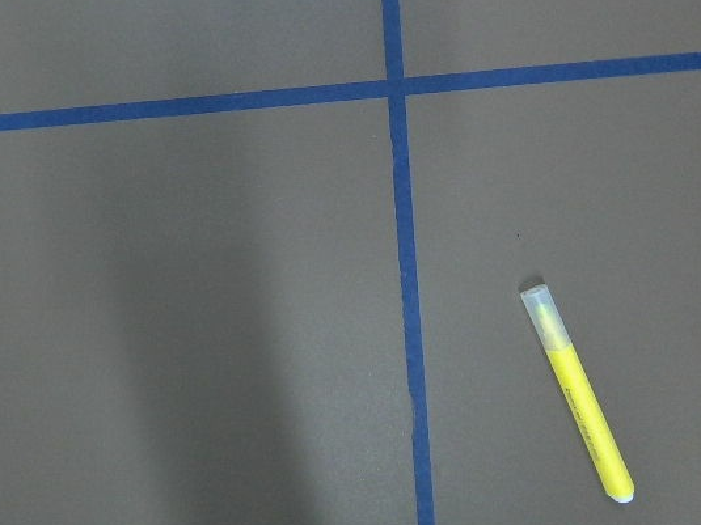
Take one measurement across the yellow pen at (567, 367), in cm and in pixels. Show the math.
True size: about 13.5 cm
Edge pixels: (533, 288), (626, 502)
Apparent size = sqrt((626 - 533)^2 + (502 - 288)^2) = 233 px
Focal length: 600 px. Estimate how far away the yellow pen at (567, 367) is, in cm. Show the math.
Depth = focal length * true size / apparent size = 600 * 13.5 / 233 = 34.8 cm
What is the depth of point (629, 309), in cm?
35.2
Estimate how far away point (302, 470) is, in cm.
36.8
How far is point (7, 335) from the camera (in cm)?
37.3
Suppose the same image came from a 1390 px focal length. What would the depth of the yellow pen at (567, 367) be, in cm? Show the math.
Depth = focal length * true size / apparent size = 1390 * 13.5 / 233 = 80.5 cm
